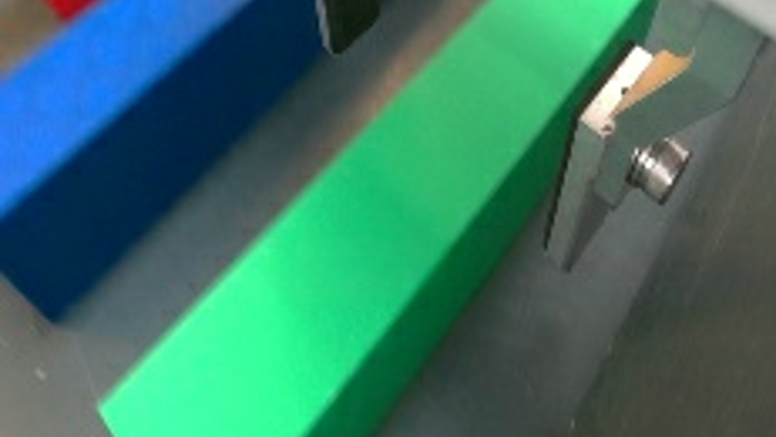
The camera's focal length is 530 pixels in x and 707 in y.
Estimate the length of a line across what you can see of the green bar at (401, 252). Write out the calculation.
Actual size ≈ 5.2 cm
Edge pixels: (312, 186), (466, 300)
Apparent size = √((466 - 312)² + (300 - 186)²) = 192 px
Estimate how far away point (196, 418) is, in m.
0.115
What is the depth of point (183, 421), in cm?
11.4
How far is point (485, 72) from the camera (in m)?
0.157
